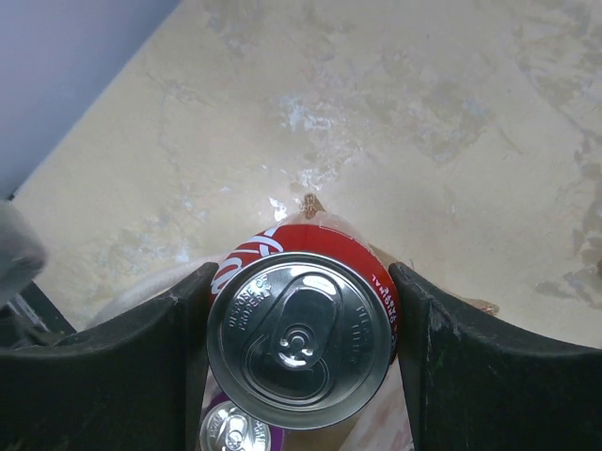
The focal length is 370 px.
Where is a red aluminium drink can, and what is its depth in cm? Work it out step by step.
Position in the image: (302, 326)
Endpoints: (256, 235), (347, 416)
Size in pixels = sqrt((347 - 256)^2 + (416 - 235)^2) = 203 px
Real size: about 6.2 cm
Depth = focal length * real size / size in pixels = 370 * 6.2 / 203 = 11.3 cm
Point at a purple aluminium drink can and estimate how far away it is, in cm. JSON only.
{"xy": [229, 429], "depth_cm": 26.7}
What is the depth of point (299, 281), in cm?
10.8
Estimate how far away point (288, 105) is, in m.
0.421
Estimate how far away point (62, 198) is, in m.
0.454
